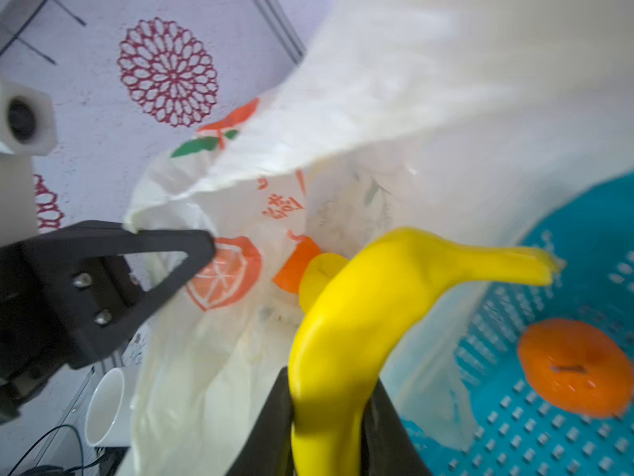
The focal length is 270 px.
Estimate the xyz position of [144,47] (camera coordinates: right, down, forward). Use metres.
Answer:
(-0.300, -0.312, 0.472)

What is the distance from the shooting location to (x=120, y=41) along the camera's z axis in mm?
449

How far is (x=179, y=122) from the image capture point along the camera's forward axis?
0.541 m

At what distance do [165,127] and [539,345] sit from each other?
628 millimetres

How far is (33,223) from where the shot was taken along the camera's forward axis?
14.7cm

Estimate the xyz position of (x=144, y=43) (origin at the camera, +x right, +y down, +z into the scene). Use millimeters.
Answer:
(-298, -318, 470)

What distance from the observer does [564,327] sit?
17.1cm

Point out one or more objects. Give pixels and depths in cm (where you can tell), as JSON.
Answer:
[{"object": "yellow banana", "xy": [363, 309]}, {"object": "orange", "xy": [577, 367], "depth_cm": 15.6}]

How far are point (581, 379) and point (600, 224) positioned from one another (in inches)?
3.48

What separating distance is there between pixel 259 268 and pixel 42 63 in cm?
49.9

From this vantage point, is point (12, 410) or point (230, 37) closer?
point (12, 410)

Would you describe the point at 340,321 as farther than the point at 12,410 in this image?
No

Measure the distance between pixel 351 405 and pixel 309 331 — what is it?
0.90 inches

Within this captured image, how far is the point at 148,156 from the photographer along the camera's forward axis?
0.524 m

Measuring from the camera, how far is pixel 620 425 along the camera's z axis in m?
0.167

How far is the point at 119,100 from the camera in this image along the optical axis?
0.472 metres

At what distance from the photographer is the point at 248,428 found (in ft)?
0.564

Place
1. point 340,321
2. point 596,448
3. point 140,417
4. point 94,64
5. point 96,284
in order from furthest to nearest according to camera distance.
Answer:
point 94,64, point 596,448, point 96,284, point 140,417, point 340,321
